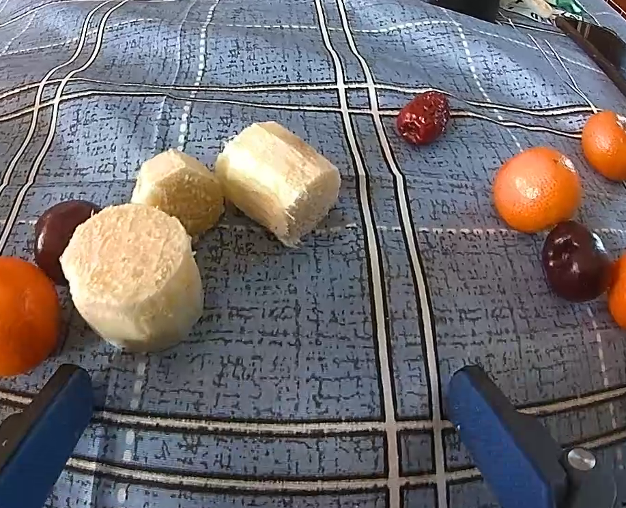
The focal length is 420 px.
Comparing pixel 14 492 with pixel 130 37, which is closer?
pixel 14 492

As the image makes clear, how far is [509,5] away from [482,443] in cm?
37.5

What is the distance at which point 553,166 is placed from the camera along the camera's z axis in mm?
133

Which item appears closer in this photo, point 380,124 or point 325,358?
point 325,358

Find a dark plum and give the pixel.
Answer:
(63,231)

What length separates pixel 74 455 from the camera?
0.307ft

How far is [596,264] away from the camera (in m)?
0.124

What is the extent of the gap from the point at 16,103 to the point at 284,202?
0.569ft

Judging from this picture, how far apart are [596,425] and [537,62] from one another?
0.222m

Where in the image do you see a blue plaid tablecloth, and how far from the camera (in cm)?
(274,310), 12.7 cm

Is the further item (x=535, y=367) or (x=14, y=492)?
(x=535, y=367)

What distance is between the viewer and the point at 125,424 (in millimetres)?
101

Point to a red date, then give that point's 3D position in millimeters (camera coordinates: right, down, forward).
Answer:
(423, 116), at (49, -58, 170)

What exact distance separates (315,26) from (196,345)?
20.5cm

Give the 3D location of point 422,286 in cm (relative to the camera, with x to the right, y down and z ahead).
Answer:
(3.7, 1.1, 13.6)

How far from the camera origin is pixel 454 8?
0.882ft

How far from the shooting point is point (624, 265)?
0.398ft

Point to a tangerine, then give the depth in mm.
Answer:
[5,316], 90 mm

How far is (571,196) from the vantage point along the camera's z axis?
0.134 metres

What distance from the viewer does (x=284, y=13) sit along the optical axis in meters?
0.238

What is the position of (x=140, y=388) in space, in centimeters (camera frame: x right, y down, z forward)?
(-4.8, 3.9, 10.8)
